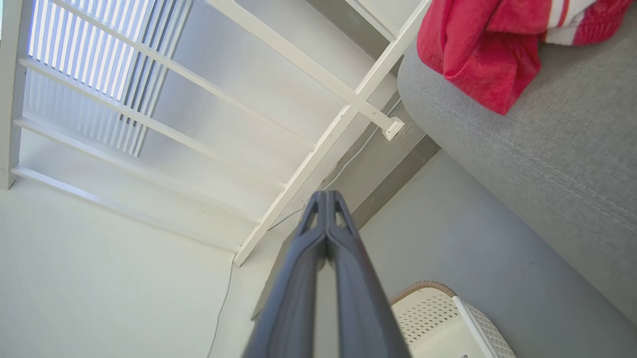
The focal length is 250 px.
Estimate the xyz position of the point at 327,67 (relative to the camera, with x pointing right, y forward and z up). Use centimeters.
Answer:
(3.5, 89.8, 41.4)

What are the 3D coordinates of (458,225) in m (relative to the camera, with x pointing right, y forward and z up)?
(0.320, 0.550, -0.107)

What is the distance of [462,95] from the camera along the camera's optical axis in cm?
27.0

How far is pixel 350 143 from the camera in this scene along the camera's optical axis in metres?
1.050

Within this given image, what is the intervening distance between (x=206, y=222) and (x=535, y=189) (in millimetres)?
1059

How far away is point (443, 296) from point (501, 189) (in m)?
0.243

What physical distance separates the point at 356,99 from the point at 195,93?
606mm

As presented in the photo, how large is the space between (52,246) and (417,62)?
1.183 meters

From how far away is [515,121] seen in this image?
0.205m

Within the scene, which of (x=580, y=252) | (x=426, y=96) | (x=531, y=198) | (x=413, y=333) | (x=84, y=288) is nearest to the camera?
(x=580, y=252)

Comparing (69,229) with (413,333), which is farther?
(69,229)

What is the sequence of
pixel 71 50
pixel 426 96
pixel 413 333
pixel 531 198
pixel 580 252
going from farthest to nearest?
1. pixel 71 50
2. pixel 413 333
3. pixel 426 96
4. pixel 531 198
5. pixel 580 252

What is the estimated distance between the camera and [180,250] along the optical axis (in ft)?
3.129

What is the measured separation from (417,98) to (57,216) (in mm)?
1146

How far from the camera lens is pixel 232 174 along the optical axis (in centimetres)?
108.2

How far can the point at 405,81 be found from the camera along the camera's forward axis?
15.91 inches

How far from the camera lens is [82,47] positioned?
2.273 ft

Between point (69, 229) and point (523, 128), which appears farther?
point (69, 229)

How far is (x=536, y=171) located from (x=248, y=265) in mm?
1095

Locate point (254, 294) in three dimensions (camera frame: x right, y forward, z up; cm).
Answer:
(-28.6, 108.8, -52.2)

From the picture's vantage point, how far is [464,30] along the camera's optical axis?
17.3 centimetres

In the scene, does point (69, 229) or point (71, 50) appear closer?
point (71, 50)

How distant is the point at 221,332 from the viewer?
1000mm
